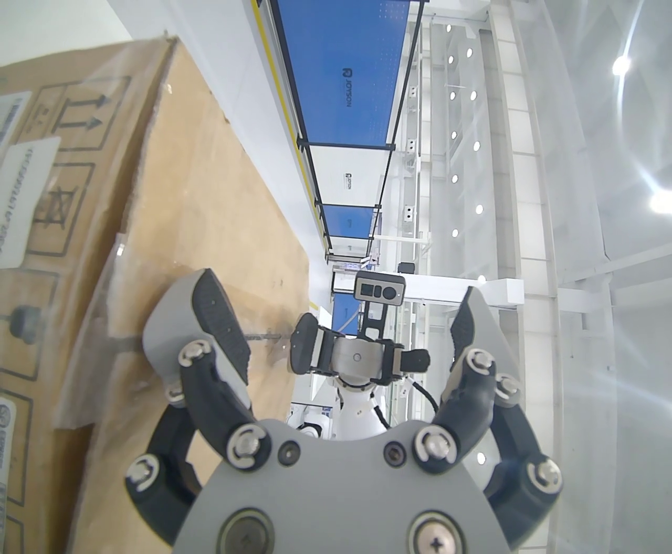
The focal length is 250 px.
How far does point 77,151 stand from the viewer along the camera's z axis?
80 millimetres

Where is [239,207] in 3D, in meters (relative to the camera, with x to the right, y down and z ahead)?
(-0.067, -0.046, 0.162)

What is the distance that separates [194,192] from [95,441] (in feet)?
0.337

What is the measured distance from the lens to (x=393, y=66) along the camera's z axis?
2.075m

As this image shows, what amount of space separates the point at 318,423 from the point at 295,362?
187.2 centimetres

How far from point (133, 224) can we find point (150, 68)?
6.1 centimetres

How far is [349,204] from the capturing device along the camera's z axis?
4.499m

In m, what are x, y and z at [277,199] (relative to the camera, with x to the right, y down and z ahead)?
(-0.674, -0.827, 2.626)

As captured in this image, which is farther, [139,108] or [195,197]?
[195,197]

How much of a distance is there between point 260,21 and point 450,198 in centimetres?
746.3

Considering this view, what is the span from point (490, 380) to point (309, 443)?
0.051 meters

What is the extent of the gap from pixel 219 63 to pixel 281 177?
1299 mm

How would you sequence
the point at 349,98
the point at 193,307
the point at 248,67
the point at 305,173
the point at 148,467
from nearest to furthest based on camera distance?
the point at 148,467
the point at 193,307
the point at 248,67
the point at 349,98
the point at 305,173

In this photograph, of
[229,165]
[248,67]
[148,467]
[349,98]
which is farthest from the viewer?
[349,98]

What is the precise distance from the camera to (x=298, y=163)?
3.179 metres

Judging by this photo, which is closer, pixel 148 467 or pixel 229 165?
pixel 148 467

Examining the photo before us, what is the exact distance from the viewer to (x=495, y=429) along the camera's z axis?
0.238ft

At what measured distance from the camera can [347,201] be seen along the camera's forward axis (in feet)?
14.471

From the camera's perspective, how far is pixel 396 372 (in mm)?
241

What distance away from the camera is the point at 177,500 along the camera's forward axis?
0.062 meters

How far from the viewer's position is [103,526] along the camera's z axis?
72 mm

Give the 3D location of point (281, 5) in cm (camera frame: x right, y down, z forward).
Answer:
(-45.1, -200.3, 170.4)

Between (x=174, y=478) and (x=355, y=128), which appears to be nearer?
(x=174, y=478)
